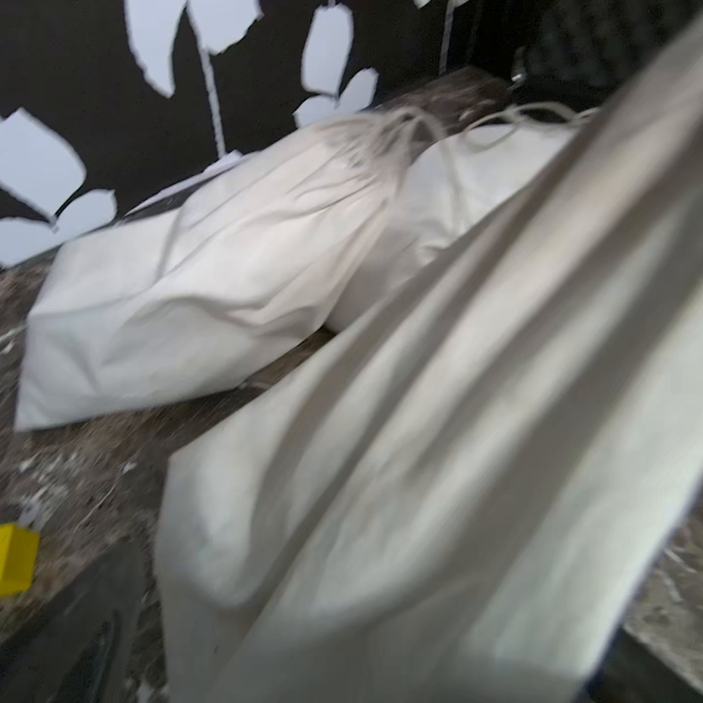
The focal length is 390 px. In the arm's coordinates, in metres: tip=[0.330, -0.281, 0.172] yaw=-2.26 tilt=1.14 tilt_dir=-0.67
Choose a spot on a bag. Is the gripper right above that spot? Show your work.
Bag: at (176, 299)
Where the gripper would land: (329, 625)
Gap right in the image ≈ -0.080 m
Gap up in the image ≈ 0.133 m
Image right, in the arm's axes = (cos(yaw), sin(yaw)) = (cos(-2.26), sin(-2.26)) = (-0.636, -0.772)
Image up, in the arm's axes = (-sin(yaw), cos(yaw)) = (0.772, -0.636)
Move = gap right · image right + gap up · image up = -0.080 · (-0.636, -0.772) + 0.133 · (0.772, -0.636) = (0.154, -0.023) m
Target = tip + move = (0.330, -0.281) + (0.154, -0.023) = (0.484, -0.304) m
Distance to move = √(0.154² + (-0.023)²) = 0.156 m
Lined up (within 0.02 m)? 0.156 ≥ 0.02, so no
